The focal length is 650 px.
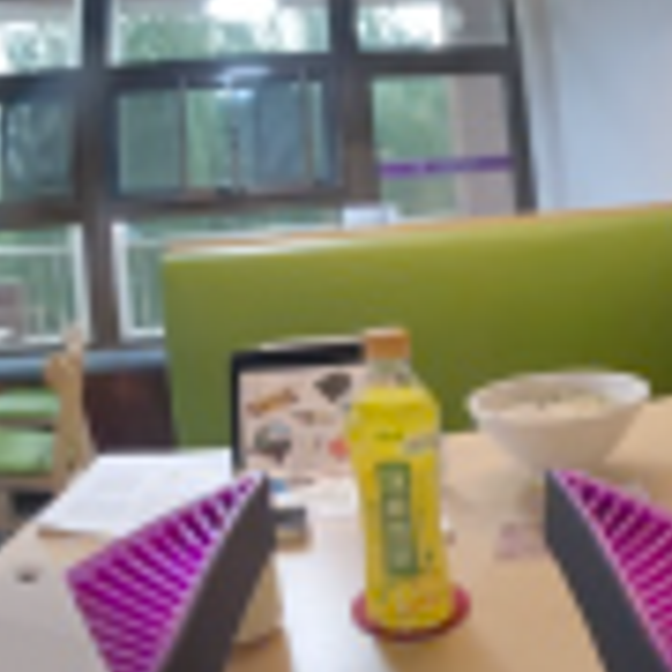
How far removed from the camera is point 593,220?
55.67 inches

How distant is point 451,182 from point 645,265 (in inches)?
80.14

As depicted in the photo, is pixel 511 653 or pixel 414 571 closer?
pixel 511 653

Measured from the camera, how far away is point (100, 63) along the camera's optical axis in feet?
9.895

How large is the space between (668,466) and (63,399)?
182.3cm

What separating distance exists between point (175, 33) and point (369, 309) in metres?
2.389

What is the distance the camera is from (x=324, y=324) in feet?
4.727

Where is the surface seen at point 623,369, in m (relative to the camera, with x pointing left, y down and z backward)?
(-0.671, 0.096, -1.440)

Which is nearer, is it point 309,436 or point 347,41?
point 309,436

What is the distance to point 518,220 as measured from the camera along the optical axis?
1.437 m

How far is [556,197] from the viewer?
319.0 centimetres

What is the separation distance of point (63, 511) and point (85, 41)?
3.001 metres

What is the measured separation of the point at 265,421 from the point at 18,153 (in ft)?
9.317

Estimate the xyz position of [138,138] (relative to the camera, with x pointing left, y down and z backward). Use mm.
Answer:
(1035, -971, -3129)

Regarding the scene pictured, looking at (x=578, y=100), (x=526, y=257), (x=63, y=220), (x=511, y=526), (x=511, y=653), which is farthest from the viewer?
(x=63, y=220)

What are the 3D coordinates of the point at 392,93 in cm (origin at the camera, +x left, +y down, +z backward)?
(-27.8, -126.0, -323.4)

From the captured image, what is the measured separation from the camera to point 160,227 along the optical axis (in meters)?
3.208

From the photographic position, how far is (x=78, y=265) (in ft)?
10.412

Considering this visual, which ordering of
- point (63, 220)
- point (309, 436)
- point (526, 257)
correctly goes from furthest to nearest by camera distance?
point (63, 220) > point (526, 257) > point (309, 436)

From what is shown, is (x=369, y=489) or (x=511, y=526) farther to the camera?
(x=511, y=526)

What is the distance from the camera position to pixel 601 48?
2.423m

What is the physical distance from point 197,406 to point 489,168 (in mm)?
2434

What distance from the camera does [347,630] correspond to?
1.501ft
